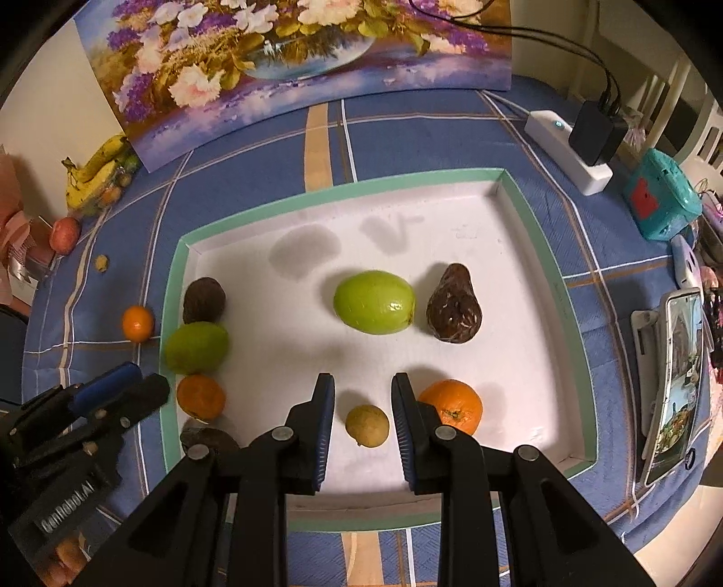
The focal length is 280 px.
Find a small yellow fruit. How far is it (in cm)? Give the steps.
Position in the image: (367, 425)
Edges: (353, 439), (384, 411)
Apparent span = √((384 - 353)² + (439 - 411)²) = 42 px
Actual span ≈ 2.4 cm
Distance = focal length · actual span / apparent span = 280 · 2.4 / 42 = 16.0 cm
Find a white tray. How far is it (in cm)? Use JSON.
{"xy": [542, 253], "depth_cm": 16.4}
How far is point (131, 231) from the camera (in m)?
0.273
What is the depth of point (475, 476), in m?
0.056
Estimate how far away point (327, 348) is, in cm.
18.6
